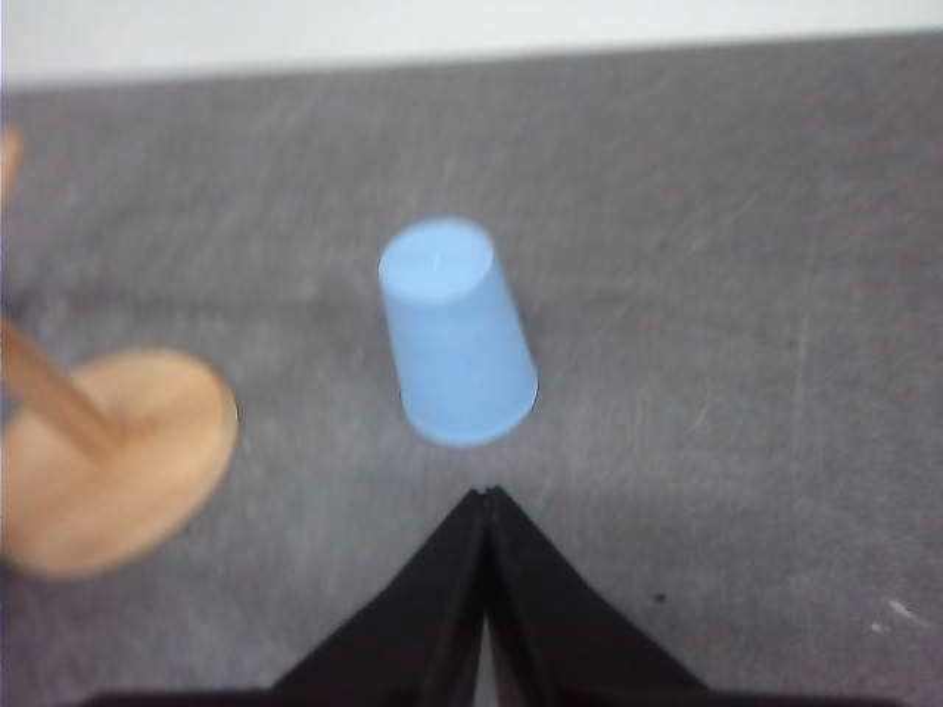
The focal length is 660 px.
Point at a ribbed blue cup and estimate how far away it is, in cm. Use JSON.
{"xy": [466, 371], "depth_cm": 34.7}
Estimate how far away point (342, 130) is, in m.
0.62
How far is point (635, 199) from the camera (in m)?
0.50
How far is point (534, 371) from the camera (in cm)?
40.1
